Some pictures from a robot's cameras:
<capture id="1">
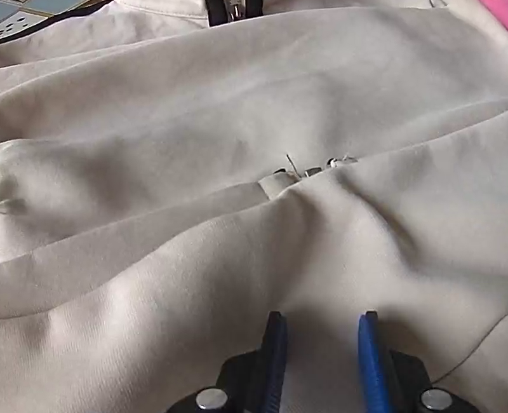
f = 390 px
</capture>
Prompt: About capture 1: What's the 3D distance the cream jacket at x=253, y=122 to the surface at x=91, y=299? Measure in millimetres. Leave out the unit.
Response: 111

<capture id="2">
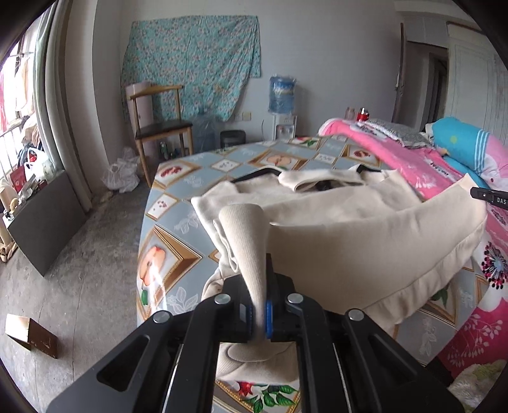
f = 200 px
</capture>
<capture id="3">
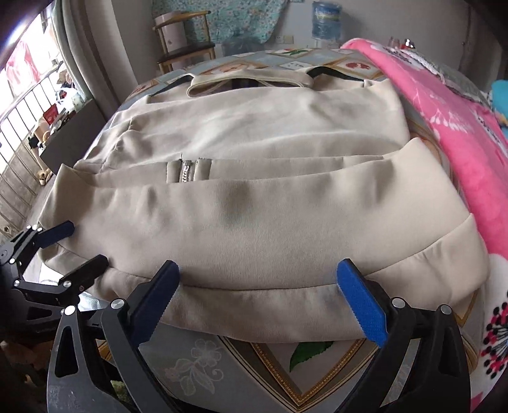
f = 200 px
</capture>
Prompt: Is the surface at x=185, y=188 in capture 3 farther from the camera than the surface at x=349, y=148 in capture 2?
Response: no

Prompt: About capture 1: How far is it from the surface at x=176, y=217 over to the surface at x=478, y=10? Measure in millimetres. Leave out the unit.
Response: 337

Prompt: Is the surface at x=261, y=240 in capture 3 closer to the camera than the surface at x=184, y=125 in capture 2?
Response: yes

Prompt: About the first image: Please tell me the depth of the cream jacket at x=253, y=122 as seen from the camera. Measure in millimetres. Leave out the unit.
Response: 184

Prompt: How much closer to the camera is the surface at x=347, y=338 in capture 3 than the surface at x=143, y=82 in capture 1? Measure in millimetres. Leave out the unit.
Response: 99

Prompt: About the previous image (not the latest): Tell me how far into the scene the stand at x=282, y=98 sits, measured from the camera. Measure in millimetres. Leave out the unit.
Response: 1609

